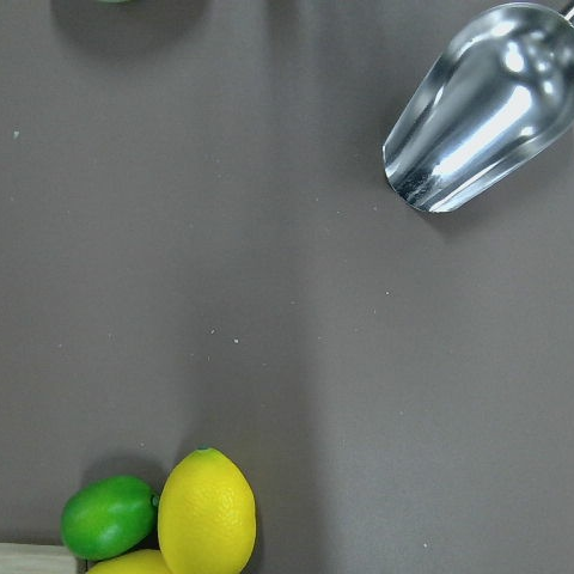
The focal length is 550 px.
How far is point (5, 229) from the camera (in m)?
0.448
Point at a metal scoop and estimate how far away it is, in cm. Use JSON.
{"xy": [507, 86], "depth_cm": 37.5}
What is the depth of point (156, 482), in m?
0.423
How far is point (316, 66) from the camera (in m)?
0.423
